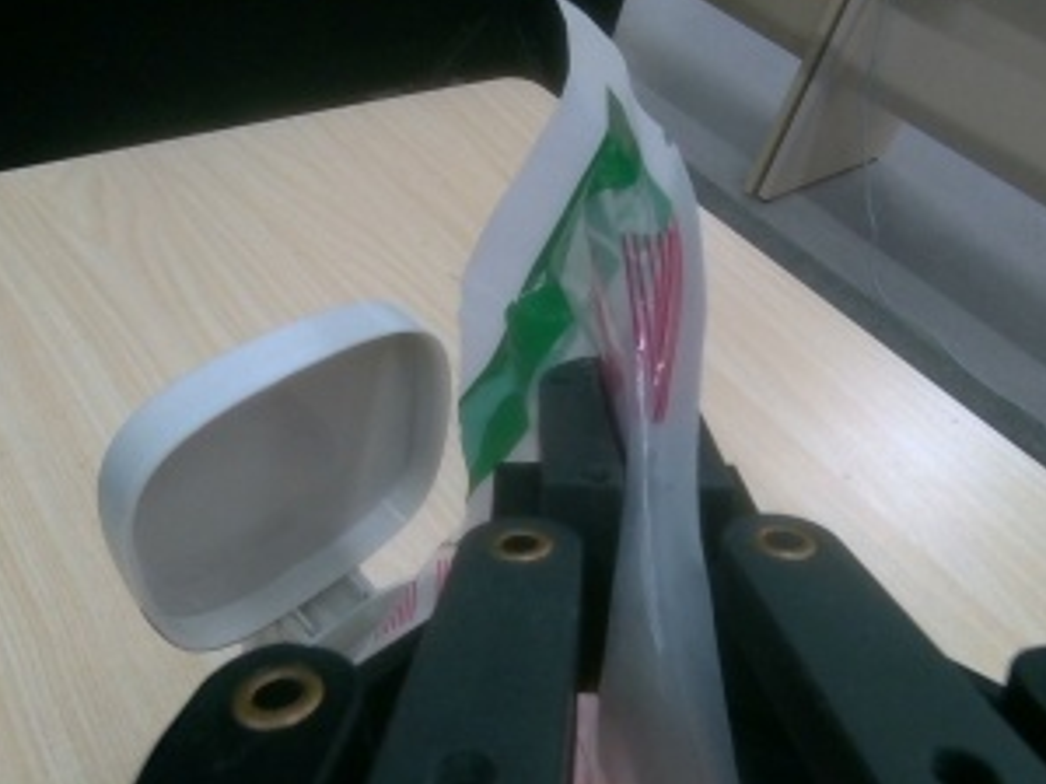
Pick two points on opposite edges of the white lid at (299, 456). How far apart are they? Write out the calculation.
Real span ≈ 7.4 cm
Opposite edges: (119, 564), (446, 368)
Span in pixels = sqrt((446 - 119)^2 + (564 - 368)^2) = 381 px
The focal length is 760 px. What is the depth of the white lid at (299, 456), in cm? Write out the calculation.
Depth = focal length * real span / span in pixels = 760 * 7.4 / 381 = 14.8 cm
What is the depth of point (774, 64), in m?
2.378
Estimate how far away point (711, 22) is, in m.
2.520
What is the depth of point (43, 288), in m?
0.367
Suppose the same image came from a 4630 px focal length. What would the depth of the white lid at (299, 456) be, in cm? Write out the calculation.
Depth = focal length * real span / span in pixels = 4630 * 7.4 / 381 = 89.9 cm
